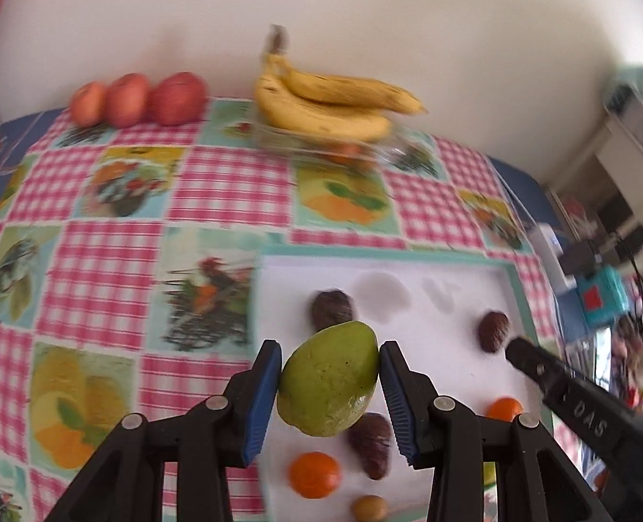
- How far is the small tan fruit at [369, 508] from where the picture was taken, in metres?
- 0.150 m
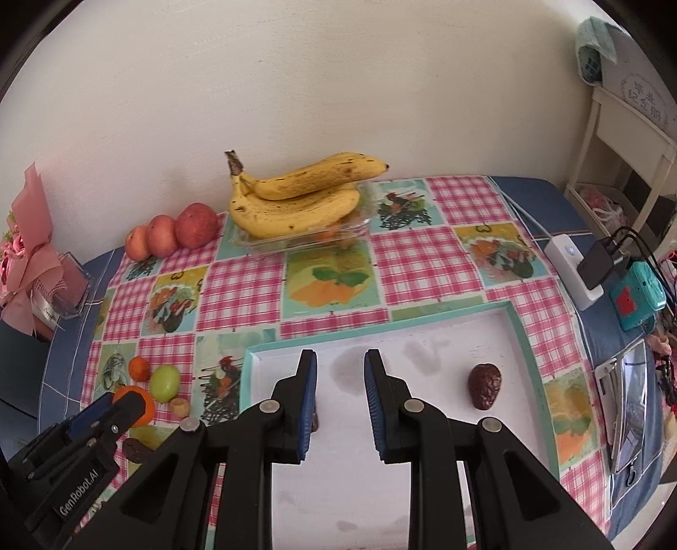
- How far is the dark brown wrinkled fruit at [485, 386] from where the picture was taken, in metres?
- 0.198 m
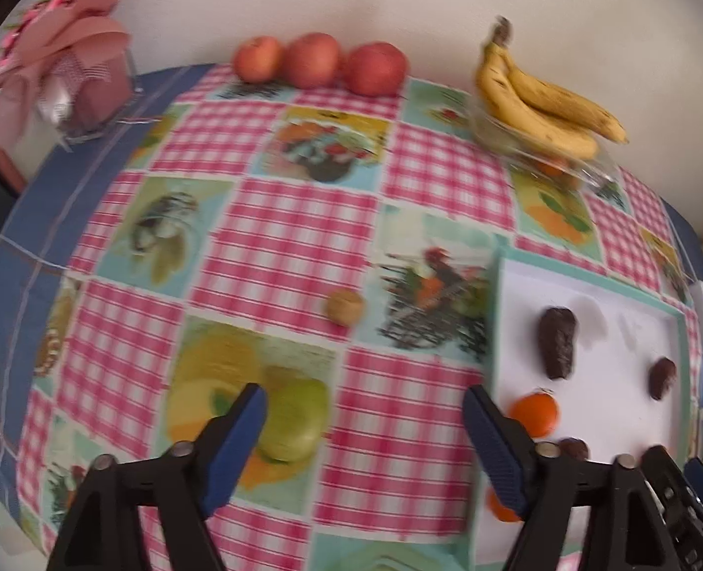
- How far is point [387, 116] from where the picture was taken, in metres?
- 0.303 m
